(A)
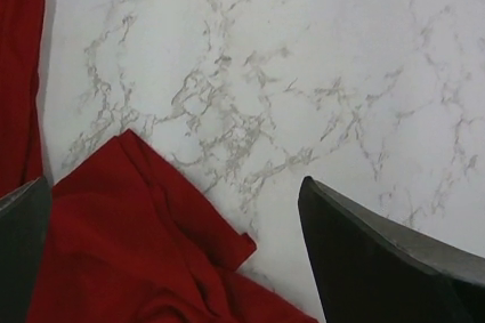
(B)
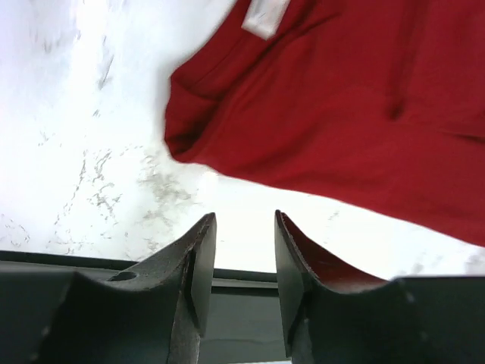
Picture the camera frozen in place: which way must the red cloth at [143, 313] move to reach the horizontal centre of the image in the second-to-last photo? right
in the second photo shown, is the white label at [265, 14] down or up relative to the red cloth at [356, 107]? up
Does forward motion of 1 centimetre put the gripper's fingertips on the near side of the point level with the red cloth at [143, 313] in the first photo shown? Yes
